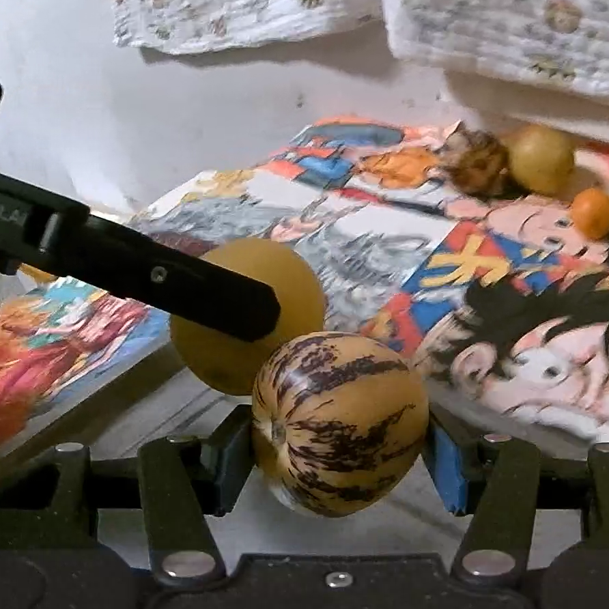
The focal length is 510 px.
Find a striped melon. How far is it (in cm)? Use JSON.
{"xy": [339, 407], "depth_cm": 10.8}
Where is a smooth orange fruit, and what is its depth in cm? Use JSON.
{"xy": [593, 213], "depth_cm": 30.8}
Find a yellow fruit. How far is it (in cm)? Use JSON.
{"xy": [540, 154], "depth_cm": 35.5}
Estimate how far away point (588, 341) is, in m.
0.24
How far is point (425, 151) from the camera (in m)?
0.46
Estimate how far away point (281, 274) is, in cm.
17.7
